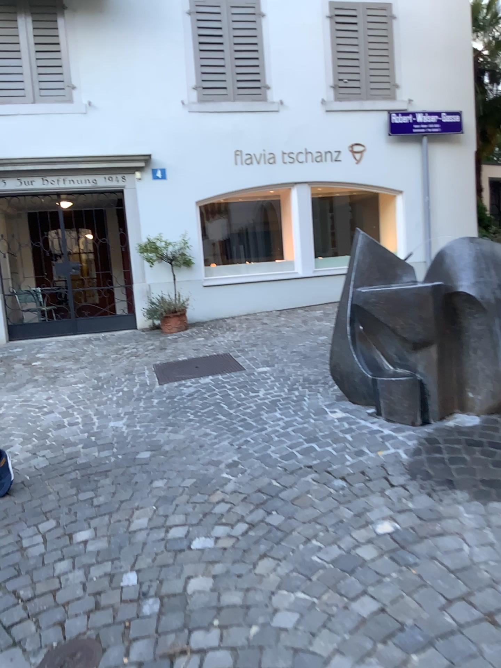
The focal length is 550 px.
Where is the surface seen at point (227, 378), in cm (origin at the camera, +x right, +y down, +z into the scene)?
(-20, 46, 493)

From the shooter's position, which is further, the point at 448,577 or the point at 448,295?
the point at 448,295

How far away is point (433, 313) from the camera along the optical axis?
10.7 ft

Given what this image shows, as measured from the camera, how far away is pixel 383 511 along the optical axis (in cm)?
243

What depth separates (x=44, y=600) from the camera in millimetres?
2182

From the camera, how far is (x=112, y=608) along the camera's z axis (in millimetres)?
2076

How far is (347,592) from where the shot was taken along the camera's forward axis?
195cm

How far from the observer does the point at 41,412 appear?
4461 millimetres

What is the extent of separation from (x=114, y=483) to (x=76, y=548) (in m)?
0.62

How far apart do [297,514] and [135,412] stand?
2102 millimetres

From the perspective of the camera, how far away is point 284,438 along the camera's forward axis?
3395mm

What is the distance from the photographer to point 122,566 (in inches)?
91.7

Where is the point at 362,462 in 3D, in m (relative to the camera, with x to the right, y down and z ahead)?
(0.59, 0.71, 2.89)

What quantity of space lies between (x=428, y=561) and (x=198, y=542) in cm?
96

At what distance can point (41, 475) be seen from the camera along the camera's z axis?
3.35 m

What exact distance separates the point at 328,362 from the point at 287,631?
2.29 meters

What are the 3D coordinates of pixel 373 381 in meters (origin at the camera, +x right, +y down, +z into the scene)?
(0.79, 0.35, 3.52)

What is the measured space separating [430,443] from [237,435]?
1.21 metres

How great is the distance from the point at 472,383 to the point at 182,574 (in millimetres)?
2040
